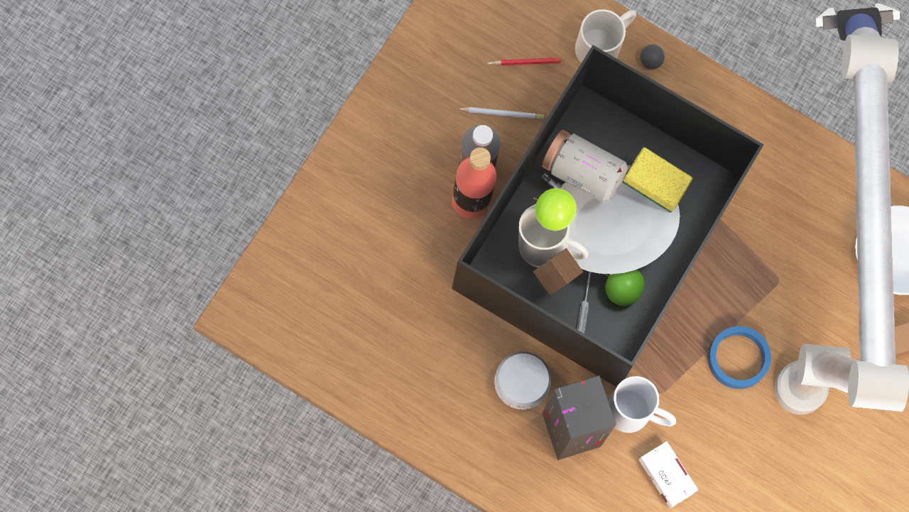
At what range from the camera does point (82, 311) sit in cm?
430.4

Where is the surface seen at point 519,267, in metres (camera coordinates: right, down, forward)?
(0.101, 0.018, 3.467)

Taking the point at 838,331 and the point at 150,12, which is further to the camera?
the point at 150,12

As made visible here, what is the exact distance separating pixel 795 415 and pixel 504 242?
52.2 centimetres

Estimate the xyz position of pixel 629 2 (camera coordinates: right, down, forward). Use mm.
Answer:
(355, -514, 4522)

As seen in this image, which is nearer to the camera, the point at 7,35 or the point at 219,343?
the point at 219,343

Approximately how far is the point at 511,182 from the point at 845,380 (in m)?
0.624

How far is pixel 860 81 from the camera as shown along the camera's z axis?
306.1cm

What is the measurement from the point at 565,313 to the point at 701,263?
0.231m

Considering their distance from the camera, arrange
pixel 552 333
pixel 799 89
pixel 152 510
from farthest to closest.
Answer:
pixel 799 89, pixel 152 510, pixel 552 333

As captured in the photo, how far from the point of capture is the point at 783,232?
3507 millimetres

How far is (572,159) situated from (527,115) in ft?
0.542

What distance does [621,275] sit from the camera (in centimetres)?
341.2

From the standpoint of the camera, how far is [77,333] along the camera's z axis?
429.3 centimetres

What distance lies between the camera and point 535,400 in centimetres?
338.3

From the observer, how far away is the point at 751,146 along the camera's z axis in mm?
3384

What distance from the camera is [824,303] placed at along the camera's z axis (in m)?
3.481
